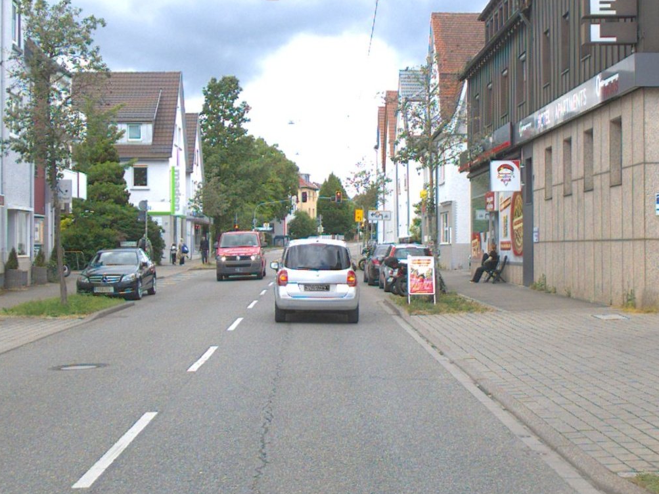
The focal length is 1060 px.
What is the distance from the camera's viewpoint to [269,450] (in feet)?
26.3

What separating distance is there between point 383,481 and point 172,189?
213 feet

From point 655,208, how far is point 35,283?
22142mm

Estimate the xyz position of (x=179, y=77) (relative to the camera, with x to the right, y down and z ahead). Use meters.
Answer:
(-10.64, -11.43, 75.07)

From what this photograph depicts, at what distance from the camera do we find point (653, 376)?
1186 cm

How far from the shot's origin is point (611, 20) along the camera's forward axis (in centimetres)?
2081

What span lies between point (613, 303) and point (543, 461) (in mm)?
15737

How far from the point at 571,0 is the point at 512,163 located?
701 cm

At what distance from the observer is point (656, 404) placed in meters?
9.83

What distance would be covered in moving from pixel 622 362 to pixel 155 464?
24.5 feet

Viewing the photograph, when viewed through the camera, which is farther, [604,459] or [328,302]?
[328,302]

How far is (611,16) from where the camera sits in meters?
20.7

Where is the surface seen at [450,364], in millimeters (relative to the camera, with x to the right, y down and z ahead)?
(1605, 1485, 14125)

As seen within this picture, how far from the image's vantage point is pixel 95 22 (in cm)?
2450

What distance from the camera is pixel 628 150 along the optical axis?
21649 mm

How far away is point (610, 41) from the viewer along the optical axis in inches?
816

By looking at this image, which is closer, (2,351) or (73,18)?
(2,351)

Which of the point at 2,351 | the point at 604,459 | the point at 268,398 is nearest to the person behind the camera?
the point at 604,459

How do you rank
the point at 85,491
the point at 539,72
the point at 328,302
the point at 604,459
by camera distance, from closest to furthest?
the point at 85,491
the point at 604,459
the point at 328,302
the point at 539,72

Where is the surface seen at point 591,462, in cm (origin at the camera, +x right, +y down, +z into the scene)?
(186, 146, 754)

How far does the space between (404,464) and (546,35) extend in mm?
23348

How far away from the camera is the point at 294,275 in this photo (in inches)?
785

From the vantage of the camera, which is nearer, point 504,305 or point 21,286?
point 504,305
